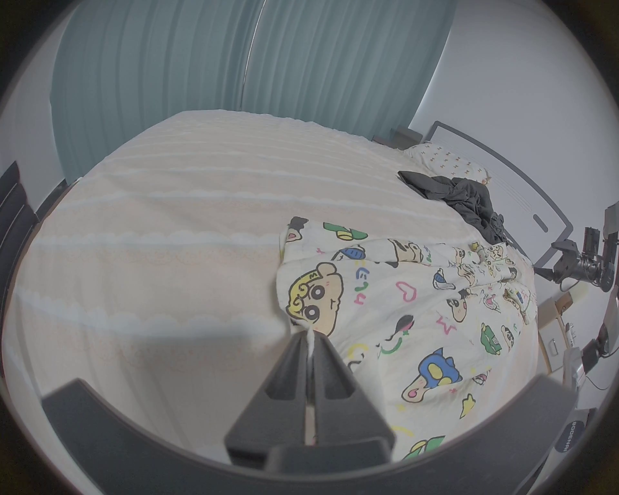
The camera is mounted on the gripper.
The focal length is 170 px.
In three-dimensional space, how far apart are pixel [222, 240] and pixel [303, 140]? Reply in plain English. The straight-line distance between pixel [222, 240] and pixel [303, 140] is 18.8 inches.
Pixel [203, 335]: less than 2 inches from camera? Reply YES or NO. NO.
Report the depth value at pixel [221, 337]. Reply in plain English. The z-distance from the camera to pixel [221, 337] is 3.5 inches.
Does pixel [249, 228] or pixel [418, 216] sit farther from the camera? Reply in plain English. Between pixel [249, 228] and pixel [418, 216], the object deeper in the scene is pixel [418, 216].
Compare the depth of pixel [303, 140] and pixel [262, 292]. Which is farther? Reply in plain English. Comparing how far pixel [303, 140] and pixel [262, 292] are from the camera, the farther is pixel [303, 140].
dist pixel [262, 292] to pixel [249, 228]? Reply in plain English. A straight line from pixel [262, 292] to pixel [249, 228] would be 2.8 inches long.
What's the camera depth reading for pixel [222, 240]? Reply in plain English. Looking through the camera, pixel [222, 240] is about 5.5 inches away.
